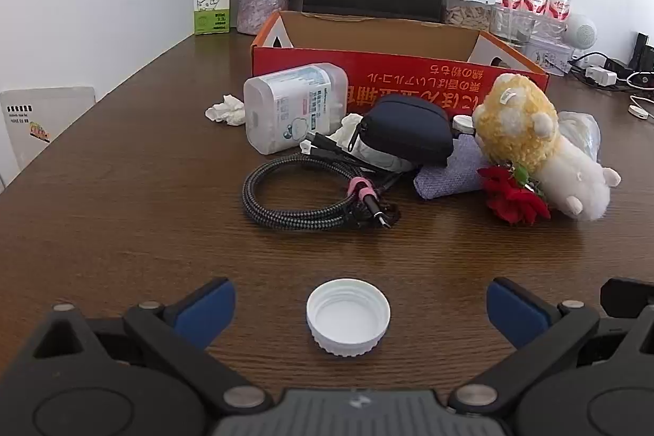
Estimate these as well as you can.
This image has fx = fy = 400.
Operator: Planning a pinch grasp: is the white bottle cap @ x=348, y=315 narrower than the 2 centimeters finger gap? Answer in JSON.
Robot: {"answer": false}
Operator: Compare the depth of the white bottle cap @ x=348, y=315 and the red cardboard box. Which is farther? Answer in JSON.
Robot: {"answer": "red cardboard box"}
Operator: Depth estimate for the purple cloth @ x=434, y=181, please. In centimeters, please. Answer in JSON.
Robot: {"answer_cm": 29.3}
